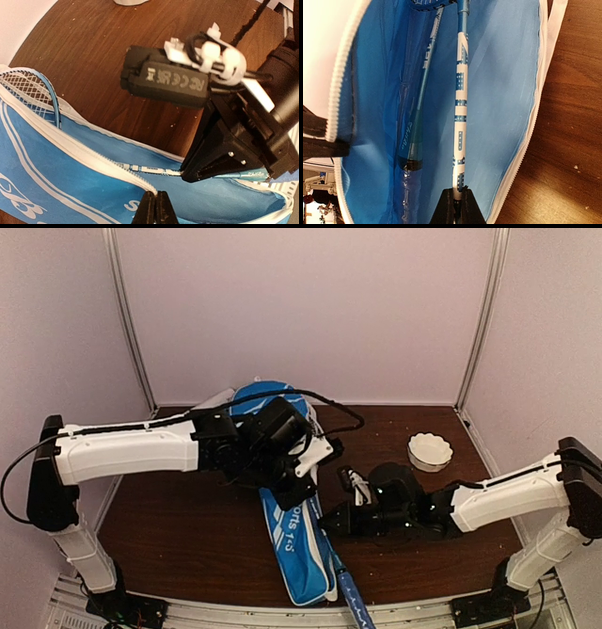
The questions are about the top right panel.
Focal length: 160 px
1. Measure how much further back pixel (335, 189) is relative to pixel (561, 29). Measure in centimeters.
Around 78.5 centimetres, I think.
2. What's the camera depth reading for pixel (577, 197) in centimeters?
Roughly 10.5 centimetres from the viewpoint.
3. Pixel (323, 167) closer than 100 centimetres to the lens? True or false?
true
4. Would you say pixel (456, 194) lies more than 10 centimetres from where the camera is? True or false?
false
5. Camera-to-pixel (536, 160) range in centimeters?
Depth: 14.7 centimetres.
